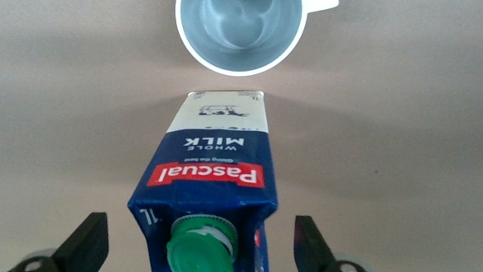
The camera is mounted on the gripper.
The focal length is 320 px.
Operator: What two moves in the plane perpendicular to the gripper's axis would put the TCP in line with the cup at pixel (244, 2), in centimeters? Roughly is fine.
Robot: 3 centimeters right; 15 centimeters up.
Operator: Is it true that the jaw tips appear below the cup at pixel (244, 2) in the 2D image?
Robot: Yes.
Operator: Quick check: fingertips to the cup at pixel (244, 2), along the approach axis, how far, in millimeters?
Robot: 134 millimeters.
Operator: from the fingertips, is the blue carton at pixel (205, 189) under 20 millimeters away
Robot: No.
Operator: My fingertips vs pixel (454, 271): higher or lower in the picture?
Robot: Higher.
